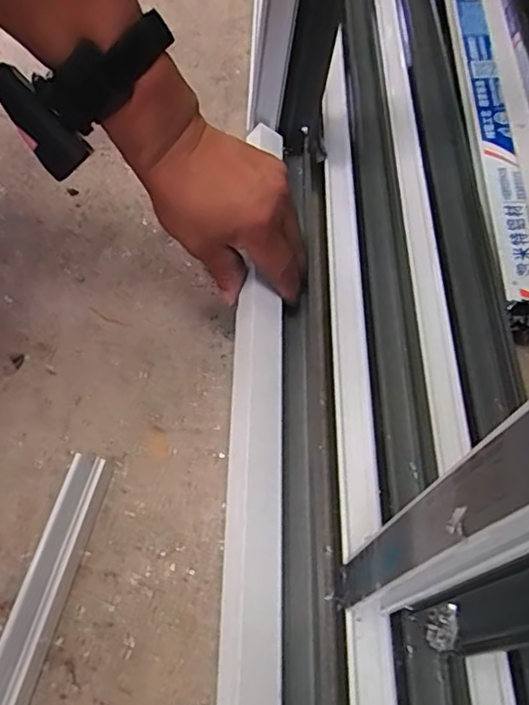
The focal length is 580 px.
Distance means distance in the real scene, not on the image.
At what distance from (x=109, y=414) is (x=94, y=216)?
0.687ft

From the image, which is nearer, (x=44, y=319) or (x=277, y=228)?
(x=277, y=228)

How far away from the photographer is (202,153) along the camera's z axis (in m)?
0.354

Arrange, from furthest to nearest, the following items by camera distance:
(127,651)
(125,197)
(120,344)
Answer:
(125,197) > (120,344) > (127,651)

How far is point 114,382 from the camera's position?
1.442 ft

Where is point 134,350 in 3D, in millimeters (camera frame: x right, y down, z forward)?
(-101, -2, 454)

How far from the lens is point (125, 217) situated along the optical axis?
1.752ft

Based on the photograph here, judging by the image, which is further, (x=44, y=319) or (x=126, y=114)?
(x=44, y=319)

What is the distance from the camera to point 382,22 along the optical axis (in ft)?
2.019

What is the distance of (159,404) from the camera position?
0.429 meters

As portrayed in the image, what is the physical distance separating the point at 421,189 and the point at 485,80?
170 millimetres

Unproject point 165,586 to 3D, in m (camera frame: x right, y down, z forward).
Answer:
(-0.062, 0.145, 0.368)

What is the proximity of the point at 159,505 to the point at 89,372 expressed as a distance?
4.74 inches

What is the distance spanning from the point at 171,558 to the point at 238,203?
0.742 feet

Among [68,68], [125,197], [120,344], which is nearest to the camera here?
[68,68]

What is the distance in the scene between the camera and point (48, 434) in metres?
0.423

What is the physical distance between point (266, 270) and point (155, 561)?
199mm

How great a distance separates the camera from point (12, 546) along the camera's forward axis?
1.267ft

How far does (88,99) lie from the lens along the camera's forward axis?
1.066 feet

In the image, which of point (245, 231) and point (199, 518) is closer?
point (245, 231)

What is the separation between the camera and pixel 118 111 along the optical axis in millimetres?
327

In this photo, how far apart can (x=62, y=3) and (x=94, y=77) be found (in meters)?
0.038

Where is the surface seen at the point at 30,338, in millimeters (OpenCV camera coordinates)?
(-188, -11, 466)
